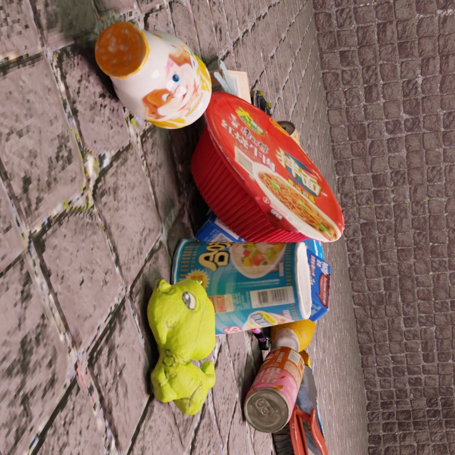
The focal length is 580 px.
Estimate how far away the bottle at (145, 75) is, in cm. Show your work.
Endpoints: (107, 27), (199, 118)
True size: about 9.2 cm
Apparent size = sqrt((199 - 107)^2 + (118 - 27)^2) = 129 px
Distance from the camera = focal length * true size / apparent size = 580 * 9.2 / 129 = 41.4 cm
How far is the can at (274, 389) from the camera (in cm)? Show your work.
Endpoints: (291, 348), (258, 431)
True size: about 11.3 cm
Apparent size = sqrt((291 - 258)^2 + (431 - 348)^2) = 89 px
Distance from the camera = focal length * true size / apparent size = 580 * 11.3 / 89 = 73.6 cm
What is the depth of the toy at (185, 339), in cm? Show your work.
Endpoints: (184, 280), (188, 415)
True size: about 10.6 cm
Apparent size = sqrt((188 - 184)^2 + (415 - 280)^2) = 135 px
Distance from the camera = focal length * true size / apparent size = 580 * 10.6 / 135 = 45.5 cm
